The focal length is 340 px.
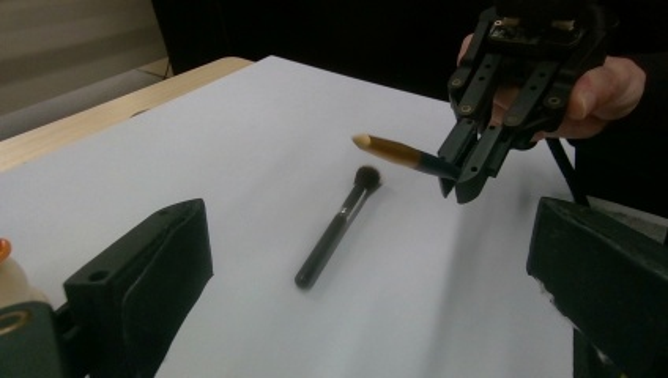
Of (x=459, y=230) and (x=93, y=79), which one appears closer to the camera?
(x=459, y=230)

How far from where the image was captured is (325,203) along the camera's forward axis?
0.32 m

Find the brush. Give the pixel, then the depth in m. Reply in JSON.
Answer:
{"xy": [394, 150], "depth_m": 0.107}

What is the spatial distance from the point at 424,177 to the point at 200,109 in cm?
29.8

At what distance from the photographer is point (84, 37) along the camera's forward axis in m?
1.33

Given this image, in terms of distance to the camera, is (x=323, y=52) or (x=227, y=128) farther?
(x=323, y=52)

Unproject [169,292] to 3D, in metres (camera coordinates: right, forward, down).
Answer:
(-0.035, 0.072, 0.022)

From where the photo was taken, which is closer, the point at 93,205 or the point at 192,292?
the point at 192,292

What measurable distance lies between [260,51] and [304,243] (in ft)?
4.16

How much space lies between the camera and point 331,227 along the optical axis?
0.935 ft

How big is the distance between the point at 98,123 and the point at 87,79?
124.1cm

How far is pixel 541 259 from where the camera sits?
3.31 inches

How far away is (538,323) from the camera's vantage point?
239 millimetres

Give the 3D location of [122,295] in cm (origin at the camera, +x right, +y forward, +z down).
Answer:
(-3.6, 5.8, 1.8)

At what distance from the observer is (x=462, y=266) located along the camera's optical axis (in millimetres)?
275

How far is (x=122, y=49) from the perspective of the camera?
58.53 inches

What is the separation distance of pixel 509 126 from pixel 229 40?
148.1cm

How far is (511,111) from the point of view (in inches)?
7.11
